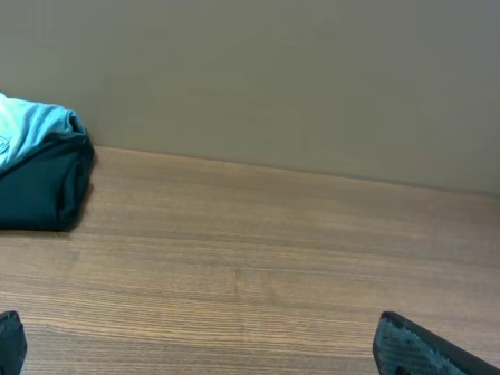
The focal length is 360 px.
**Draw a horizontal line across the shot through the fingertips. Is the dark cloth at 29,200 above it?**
yes

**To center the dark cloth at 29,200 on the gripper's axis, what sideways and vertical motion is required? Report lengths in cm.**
left: 18.3 / down: 9.5

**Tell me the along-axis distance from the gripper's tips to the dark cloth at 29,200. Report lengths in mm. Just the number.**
273

